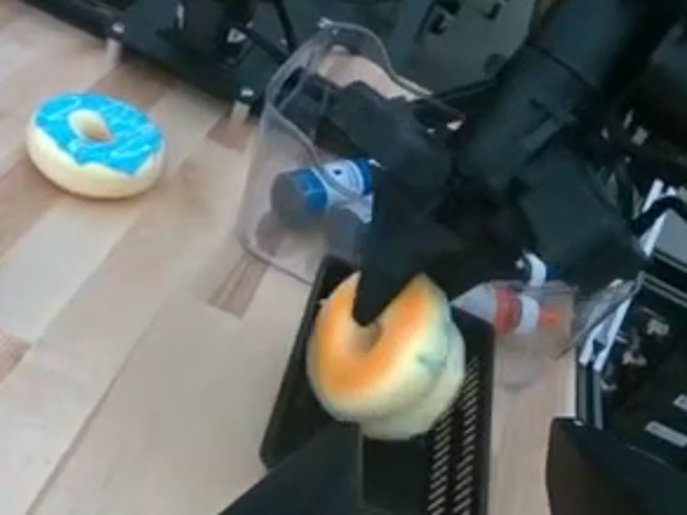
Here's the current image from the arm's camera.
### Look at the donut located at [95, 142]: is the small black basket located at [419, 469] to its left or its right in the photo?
right

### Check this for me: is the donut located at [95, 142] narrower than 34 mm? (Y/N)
N

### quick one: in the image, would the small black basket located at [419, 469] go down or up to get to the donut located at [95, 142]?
up

